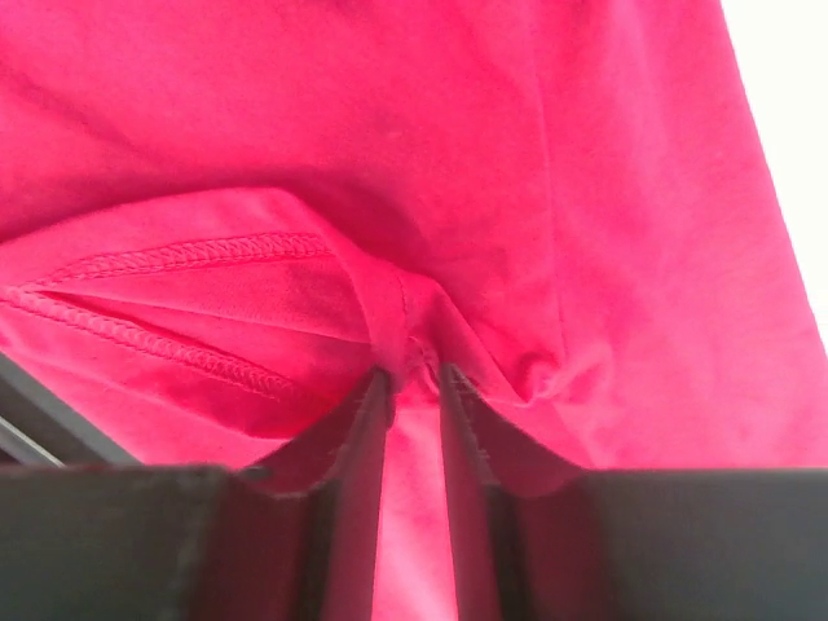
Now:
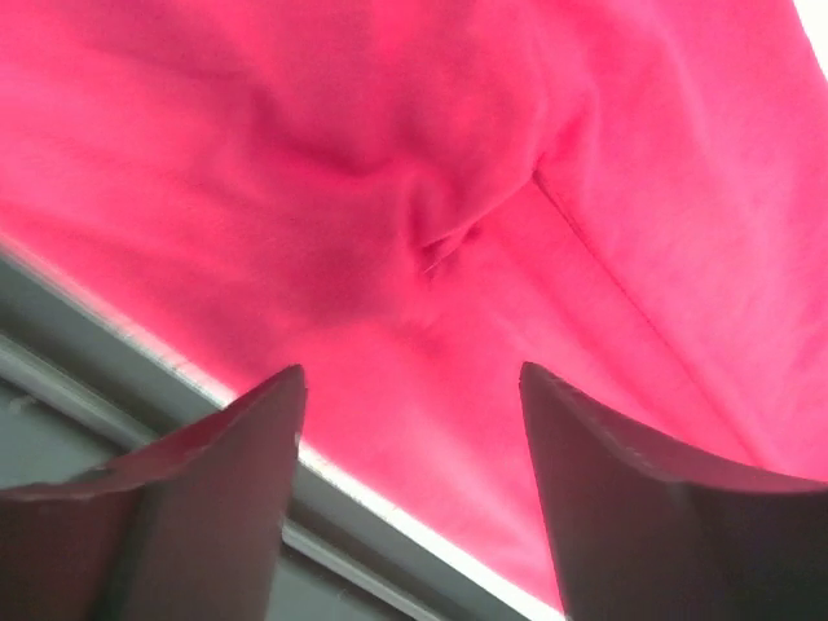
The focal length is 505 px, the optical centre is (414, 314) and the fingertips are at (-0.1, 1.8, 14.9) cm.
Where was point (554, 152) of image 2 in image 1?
[567, 395]
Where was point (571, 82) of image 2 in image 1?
[589, 343]
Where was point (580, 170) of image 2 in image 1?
[589, 408]
